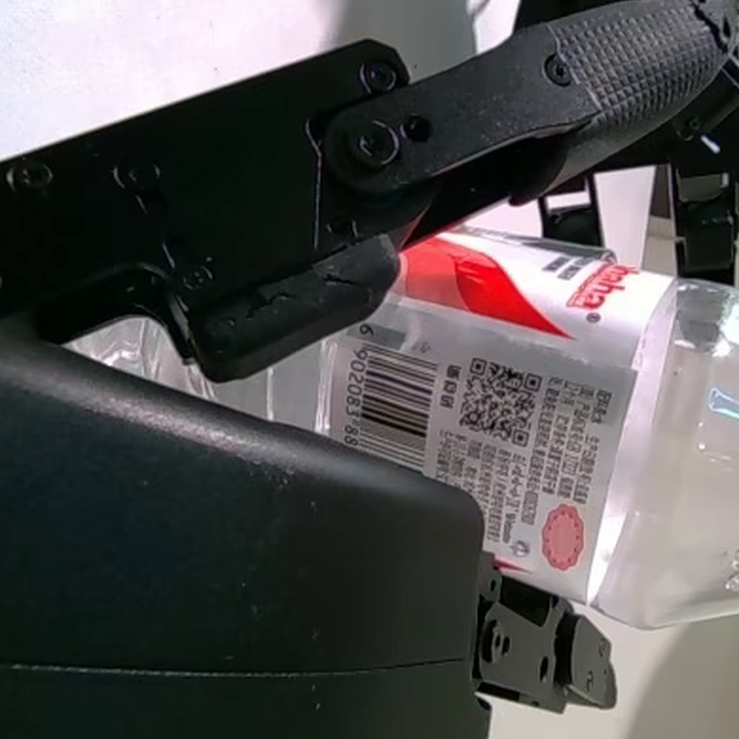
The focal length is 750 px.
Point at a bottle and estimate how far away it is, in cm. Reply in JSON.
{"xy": [667, 465], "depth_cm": 9.7}
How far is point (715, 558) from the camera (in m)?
0.10
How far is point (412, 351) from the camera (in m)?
0.11
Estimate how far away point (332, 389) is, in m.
0.11
